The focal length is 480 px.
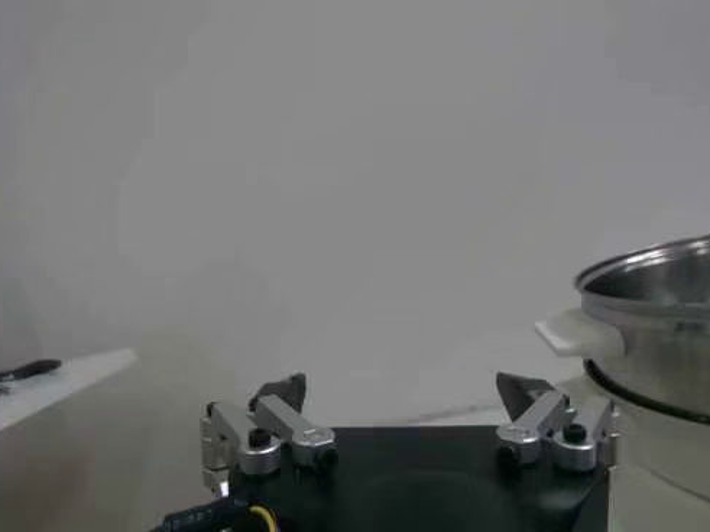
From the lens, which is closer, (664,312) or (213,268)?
(664,312)

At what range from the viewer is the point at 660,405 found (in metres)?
0.29

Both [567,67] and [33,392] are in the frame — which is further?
[567,67]

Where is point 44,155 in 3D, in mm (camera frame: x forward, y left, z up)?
(705, 449, 160)

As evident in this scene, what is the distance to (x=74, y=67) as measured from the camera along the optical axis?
68.8 cm

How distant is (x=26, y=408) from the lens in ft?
1.58

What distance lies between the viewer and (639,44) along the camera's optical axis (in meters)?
0.62

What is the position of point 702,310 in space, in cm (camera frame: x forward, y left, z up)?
(25.5, -19.5, -2.5)

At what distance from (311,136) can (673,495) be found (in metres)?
0.57

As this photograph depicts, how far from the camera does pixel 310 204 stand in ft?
2.24

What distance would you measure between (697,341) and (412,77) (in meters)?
0.51

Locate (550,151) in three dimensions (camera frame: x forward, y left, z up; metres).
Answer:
(0.649, -0.272, 0.160)

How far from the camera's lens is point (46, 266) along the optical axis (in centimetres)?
72.5

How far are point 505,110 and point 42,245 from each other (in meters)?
0.70

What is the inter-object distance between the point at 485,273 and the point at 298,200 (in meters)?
0.29

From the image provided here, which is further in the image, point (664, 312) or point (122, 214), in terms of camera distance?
point (122, 214)

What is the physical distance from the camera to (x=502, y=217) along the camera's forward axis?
0.66 m

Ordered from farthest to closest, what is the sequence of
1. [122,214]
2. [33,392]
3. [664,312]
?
[122,214], [33,392], [664,312]

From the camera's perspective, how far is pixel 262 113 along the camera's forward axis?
675 mm

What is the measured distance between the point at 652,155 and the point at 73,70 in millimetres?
822

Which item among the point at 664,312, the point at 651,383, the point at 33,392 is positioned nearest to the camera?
the point at 664,312

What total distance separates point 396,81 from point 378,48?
0.170ft

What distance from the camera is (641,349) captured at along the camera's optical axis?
0.30 meters
